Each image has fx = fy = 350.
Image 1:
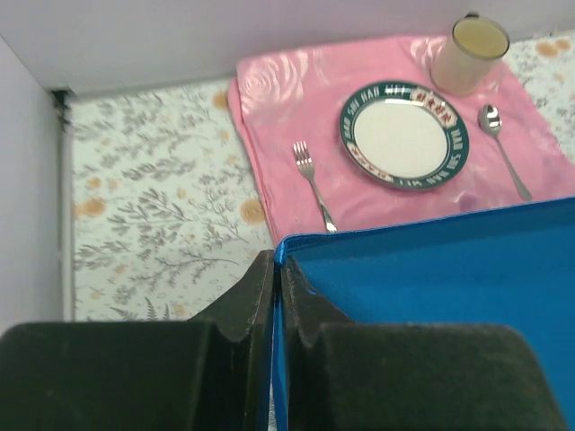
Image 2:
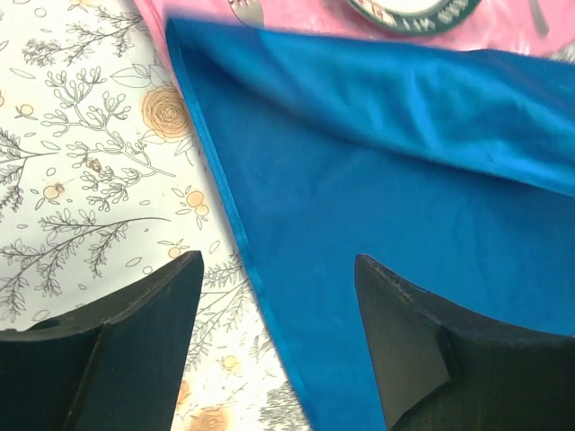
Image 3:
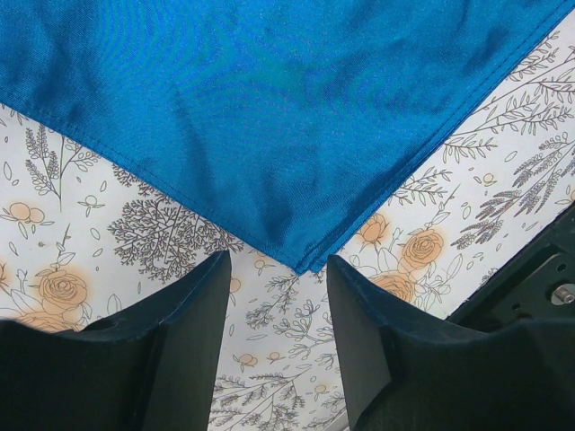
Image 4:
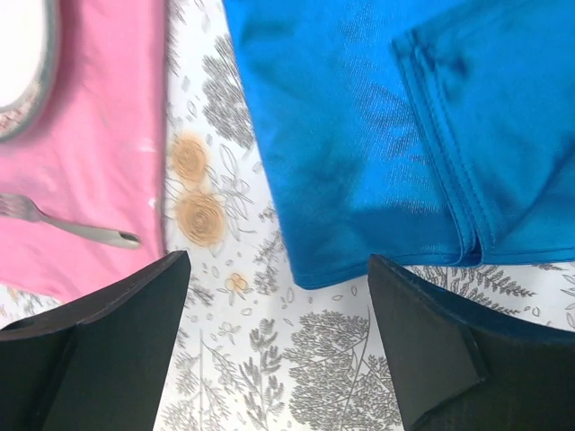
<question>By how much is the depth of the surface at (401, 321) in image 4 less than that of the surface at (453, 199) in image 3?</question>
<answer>9.8 cm</answer>
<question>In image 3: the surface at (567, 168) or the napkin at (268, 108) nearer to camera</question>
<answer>the napkin at (268, 108)</answer>
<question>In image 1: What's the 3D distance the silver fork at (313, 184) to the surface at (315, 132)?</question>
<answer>9.0 cm</answer>
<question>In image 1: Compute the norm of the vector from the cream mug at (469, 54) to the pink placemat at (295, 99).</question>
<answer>26.7 cm</answer>
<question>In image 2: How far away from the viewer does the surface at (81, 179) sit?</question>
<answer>23.6 cm</answer>
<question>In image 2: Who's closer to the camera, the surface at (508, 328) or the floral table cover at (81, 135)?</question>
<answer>the surface at (508, 328)</answer>
